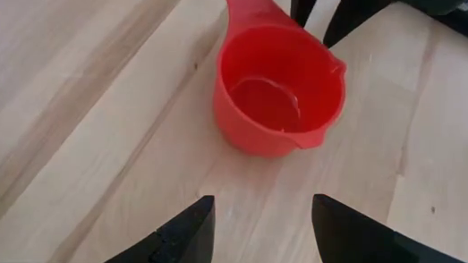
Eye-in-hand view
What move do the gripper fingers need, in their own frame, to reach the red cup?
Right: 26 mm, then up: 31 mm, then forward: 145 mm
